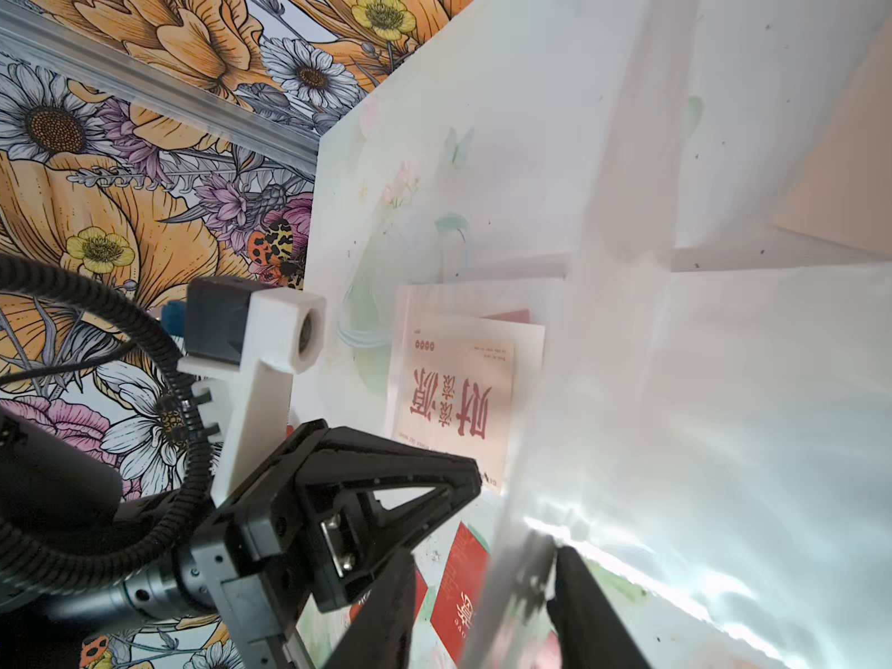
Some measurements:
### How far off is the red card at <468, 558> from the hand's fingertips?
0.218 m.

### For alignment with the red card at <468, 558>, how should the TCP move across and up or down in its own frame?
0.013 m to the left, then 0.175 m down.

